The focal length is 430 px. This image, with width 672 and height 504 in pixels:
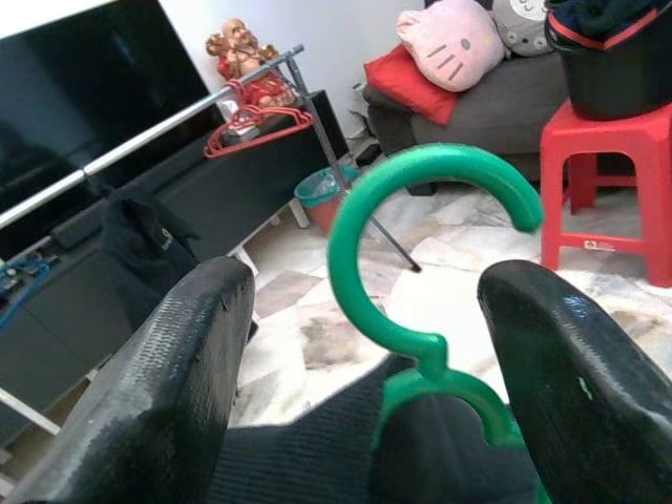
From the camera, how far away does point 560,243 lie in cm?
119.9

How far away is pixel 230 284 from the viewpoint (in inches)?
3.28

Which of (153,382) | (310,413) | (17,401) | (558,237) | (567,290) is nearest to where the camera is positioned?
(153,382)

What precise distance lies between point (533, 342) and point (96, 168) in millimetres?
1118

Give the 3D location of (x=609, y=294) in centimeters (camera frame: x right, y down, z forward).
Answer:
(72.4, 11.7, 112.2)

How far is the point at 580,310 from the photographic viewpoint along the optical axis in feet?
0.23

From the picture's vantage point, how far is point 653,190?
0.99 metres

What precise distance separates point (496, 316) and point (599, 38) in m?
1.04

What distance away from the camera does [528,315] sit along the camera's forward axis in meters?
0.08

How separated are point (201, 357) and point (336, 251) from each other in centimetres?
4.3

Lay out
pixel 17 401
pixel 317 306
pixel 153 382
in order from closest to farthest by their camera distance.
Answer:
pixel 153 382
pixel 17 401
pixel 317 306

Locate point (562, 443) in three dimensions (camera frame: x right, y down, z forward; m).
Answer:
(0.036, 0.031, 0.068)

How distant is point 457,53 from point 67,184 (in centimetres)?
121.2

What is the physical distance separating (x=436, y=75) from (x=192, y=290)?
5.024ft

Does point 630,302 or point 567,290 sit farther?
point 630,302

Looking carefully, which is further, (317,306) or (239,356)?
(317,306)

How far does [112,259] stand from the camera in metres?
0.95

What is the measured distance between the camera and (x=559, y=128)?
1068 mm

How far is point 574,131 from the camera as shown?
1.03 metres

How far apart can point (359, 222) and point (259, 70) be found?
124.1cm

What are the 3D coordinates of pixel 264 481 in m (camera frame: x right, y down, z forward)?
(-0.018, 0.054, 0.099)

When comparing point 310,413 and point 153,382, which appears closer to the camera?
point 153,382

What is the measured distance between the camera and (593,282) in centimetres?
116.8
